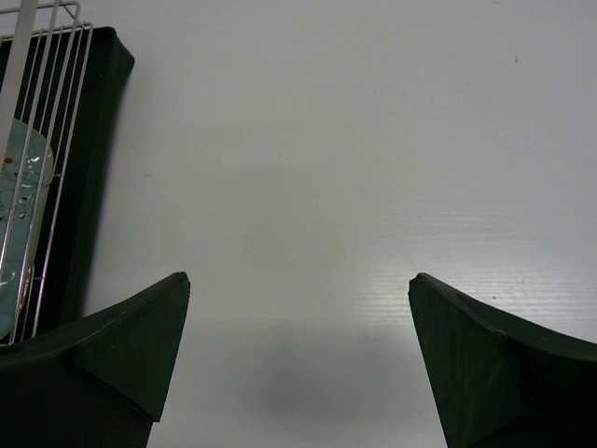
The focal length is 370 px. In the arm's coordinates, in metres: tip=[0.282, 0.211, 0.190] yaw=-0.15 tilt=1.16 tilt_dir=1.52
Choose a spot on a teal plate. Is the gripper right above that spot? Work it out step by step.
Teal plate: pixel (11, 294)
Where the gripper would land: (349, 313)
Error right in the image ≈ -0.302 m
Error up in the image ≈ 0.017 m
Image right, in the arm's axes = (cos(yaw), sin(yaw)) = (cos(-0.15), sin(-0.15)) = (0.989, -0.149)
Image up, in the arm's axes = (-sin(yaw), cos(yaw)) = (0.149, 0.989)
Move = error right × image right + error up × image up = -0.302 × (0.989, -0.149) + 0.017 × (0.149, 0.989) = (-0.296, 0.062) m
Target = tip + move = (0.282, 0.211) + (-0.296, 0.062) = (-0.014, 0.273) m
Length of the move = √((-0.296)² + 0.062²) = 0.302 m
Lined up (within 0.02 m)? 0.302 ≥ 0.02, so no
